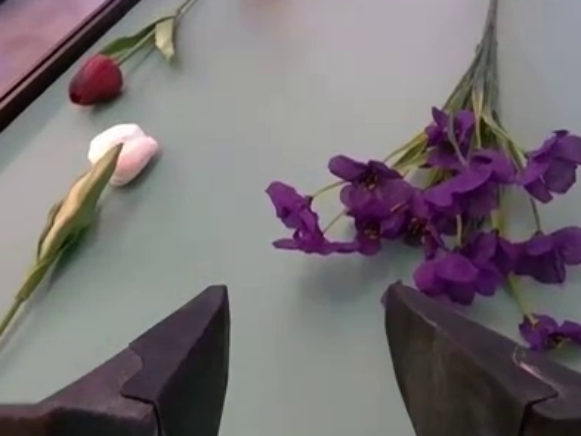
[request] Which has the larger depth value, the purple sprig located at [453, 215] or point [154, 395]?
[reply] The purple sprig located at [453, 215]
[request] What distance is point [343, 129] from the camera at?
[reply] 31.2 cm
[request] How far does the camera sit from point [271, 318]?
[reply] 22.3 cm
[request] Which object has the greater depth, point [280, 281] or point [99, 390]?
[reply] Point [280, 281]
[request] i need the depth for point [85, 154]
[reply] 33.0 cm
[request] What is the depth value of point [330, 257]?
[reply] 24.3 cm
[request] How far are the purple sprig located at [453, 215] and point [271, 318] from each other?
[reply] 9.3 cm
